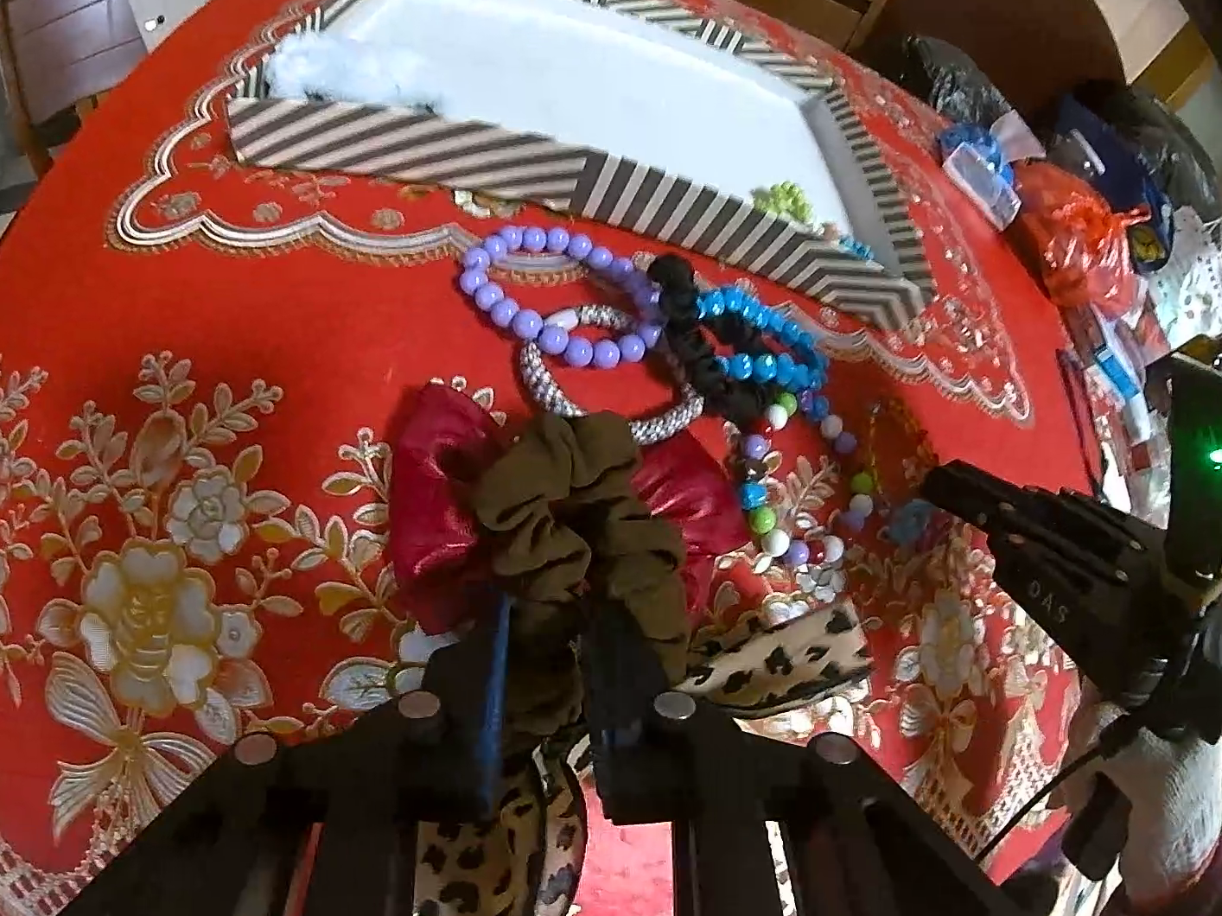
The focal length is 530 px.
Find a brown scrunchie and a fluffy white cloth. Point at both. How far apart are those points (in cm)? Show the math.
Brown scrunchie: at (559, 509), depth ~ 13.3 cm
Fluffy white cloth: at (310, 64), depth ~ 14.3 cm
Gap across the image ~ 19.1 cm
Depth gap = 14.3 - 13.3 = 1.0 cm
Distance = sqrt(gap across the image**2 + depth gap**2) = sqrt(19.1**2 + 1.0**2) = 19.1 cm
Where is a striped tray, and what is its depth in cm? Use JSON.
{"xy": [416, 146], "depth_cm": 16.6}
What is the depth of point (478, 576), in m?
0.130
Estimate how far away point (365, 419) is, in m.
0.154
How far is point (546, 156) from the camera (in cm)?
16.7
